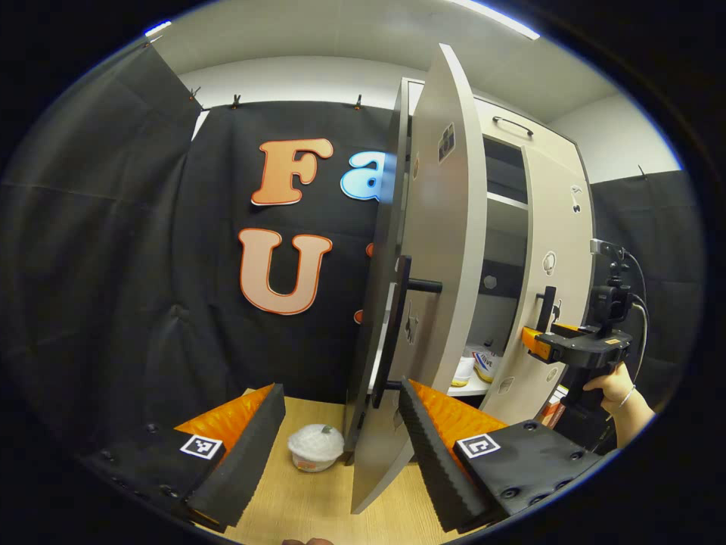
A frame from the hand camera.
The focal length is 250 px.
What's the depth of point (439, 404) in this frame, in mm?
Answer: 111
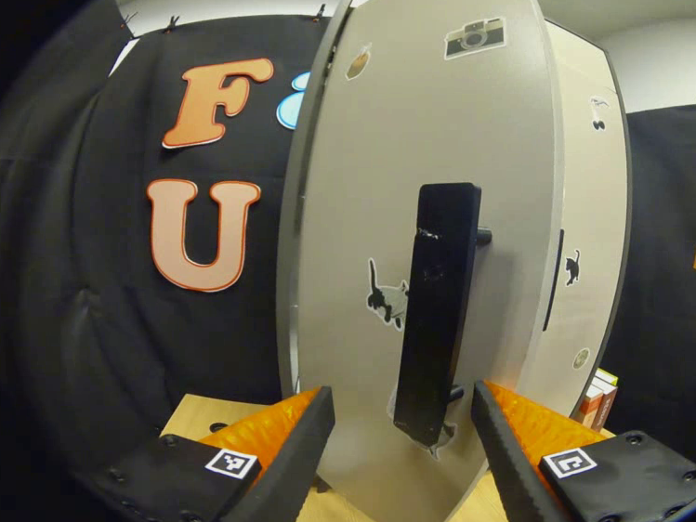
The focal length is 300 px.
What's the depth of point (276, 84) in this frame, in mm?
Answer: 626
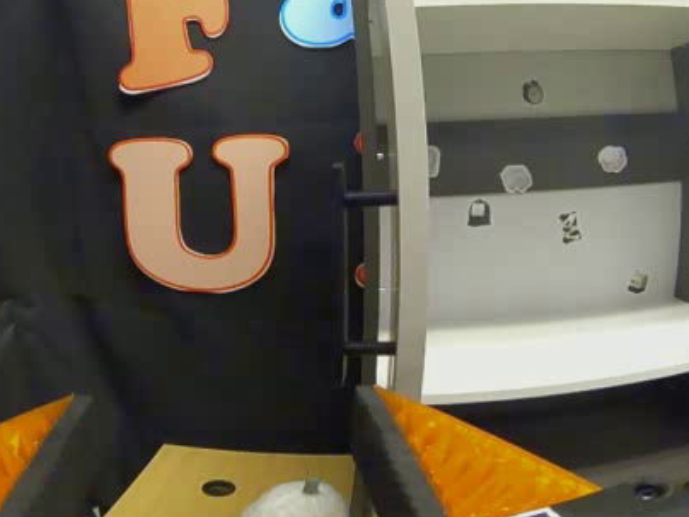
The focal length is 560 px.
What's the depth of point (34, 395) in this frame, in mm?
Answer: 886
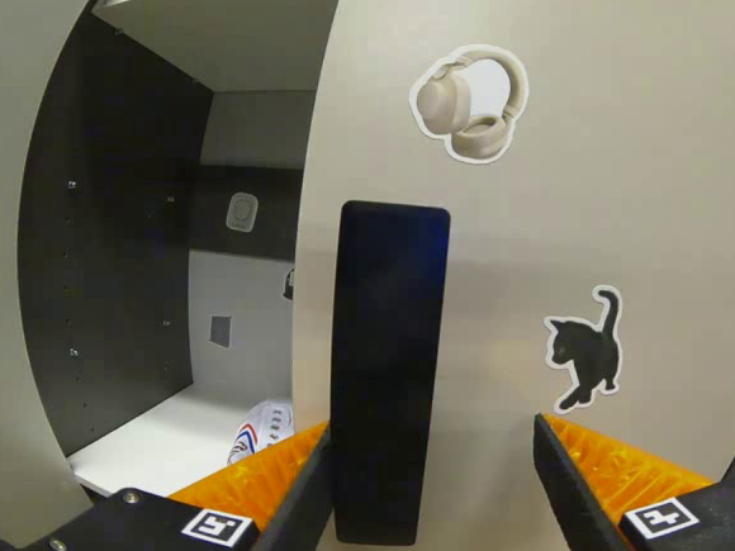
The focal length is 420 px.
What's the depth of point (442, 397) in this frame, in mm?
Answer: 142
